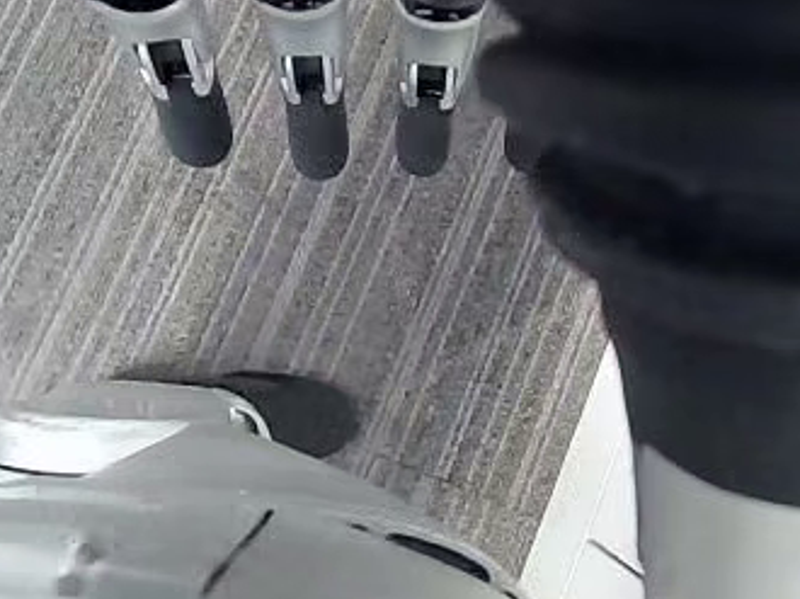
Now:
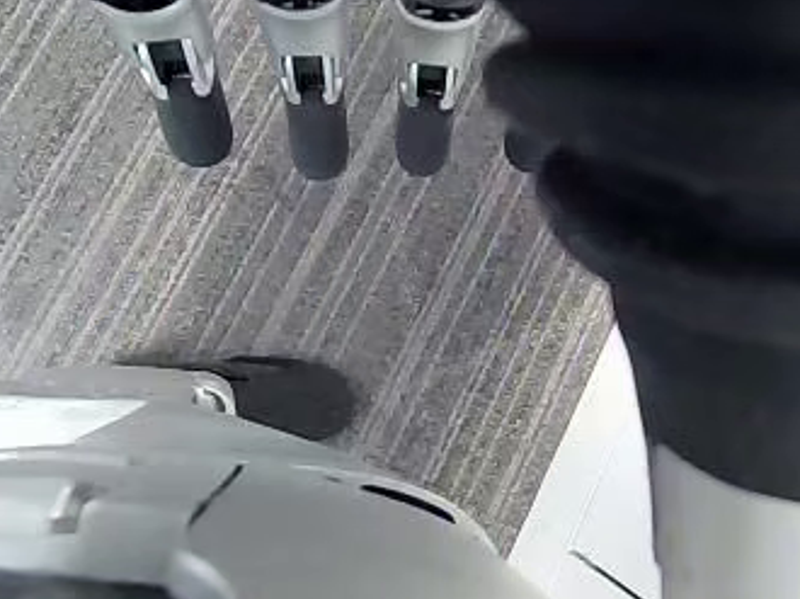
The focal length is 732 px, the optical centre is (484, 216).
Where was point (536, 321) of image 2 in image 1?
[541, 305]
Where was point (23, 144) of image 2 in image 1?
[8, 170]
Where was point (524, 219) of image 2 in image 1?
[520, 201]
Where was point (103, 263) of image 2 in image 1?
[95, 280]
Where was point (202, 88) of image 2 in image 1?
on the gripper
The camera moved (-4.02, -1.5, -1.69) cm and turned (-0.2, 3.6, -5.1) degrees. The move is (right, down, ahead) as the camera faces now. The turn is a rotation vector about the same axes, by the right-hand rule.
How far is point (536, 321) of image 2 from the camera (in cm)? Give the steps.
In image 1: (541, 305)
Lens distortion: small
Without the rotation = (541, 305) rotated by (0.2, -3.6, 5.1) degrees = (487, 305)
Shift in x = 487 - 536 = -49 px
Pixels from centre = 487 - 484 = 3 px
Depth = (focal length × move right - pixels from centre × move ahead) / shift = (732 × (-4.02) - 3 × (-1.69)) / (-49) = (-2942.64 - (-5.07)) / (-49) = -2937.57 / (-49) = 60.0 cm
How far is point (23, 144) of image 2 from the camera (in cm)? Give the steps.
In image 1: (8, 170)
Lens distortion: small
Without the rotation = (8, 170) rotated by (0.2, -3.6, 5.1) degrees = (-54, 119)
Shift in x = -54 - 23 = -77 px
Pixels from centre = -54 - 484 = -538 px
Depth = (focal length × move right - pixels from centre × move ahead) / shift = (732 × (-4.02) - (-538) × (-1.69)) / (-77) = (-2942.64 - 909.22) / (-77) = -3851.86 / (-77) = 50.0 cm
